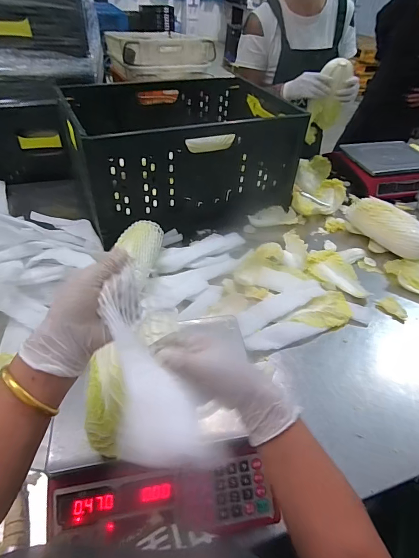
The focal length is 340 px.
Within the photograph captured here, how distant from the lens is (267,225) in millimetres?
1004

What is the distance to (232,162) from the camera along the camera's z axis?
0.901 metres

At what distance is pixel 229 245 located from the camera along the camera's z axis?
3.015 feet

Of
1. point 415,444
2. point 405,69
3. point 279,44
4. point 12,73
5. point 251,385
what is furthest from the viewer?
point 405,69

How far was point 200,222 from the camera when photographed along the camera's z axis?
972mm

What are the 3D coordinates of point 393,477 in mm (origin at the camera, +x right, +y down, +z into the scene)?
(291, 314, 529)

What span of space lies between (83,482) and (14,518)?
4.29 inches

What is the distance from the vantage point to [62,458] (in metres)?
0.434

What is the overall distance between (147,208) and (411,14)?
1811 millimetres

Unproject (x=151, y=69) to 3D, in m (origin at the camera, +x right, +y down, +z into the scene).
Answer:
(-0.266, -0.973, 1.572)

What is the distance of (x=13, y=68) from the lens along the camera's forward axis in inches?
37.18

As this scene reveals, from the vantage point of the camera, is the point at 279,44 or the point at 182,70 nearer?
the point at 279,44

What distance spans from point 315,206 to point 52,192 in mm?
829

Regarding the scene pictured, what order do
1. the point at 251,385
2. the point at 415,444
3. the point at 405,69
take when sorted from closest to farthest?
the point at 251,385 < the point at 415,444 < the point at 405,69

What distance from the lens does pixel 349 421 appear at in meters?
0.571

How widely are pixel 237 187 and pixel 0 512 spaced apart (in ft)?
2.762

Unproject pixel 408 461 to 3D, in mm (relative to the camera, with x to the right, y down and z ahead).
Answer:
(324, 296, 544)

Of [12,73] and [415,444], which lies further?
[12,73]

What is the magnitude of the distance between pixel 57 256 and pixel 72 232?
14.9 centimetres

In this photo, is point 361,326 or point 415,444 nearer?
point 415,444

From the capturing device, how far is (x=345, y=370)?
2.185 ft

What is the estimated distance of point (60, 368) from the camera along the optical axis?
311 millimetres

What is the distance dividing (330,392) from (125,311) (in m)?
0.455
